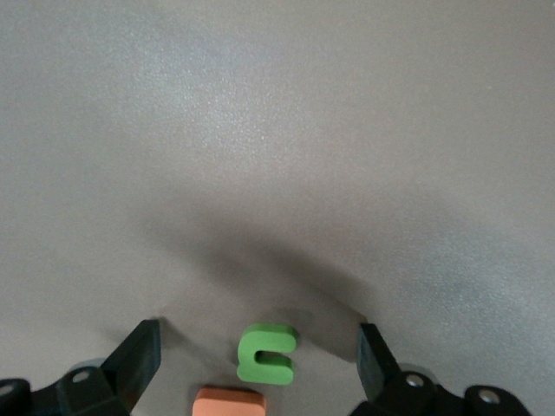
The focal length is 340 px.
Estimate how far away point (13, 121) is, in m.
0.14
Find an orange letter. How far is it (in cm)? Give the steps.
Location: (230, 402)
Edge pixels: (194, 401), (265, 401)
Size in pixels = 265 - 194 = 71 px
Real size: about 3.1 cm
Distance from the camera = focal length * real size / size in pixels = 340 * 3.1 / 71 = 14.8 cm
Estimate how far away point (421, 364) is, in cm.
14.7
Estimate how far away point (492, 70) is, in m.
0.13
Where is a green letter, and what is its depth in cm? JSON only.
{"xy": [266, 354], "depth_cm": 14.8}
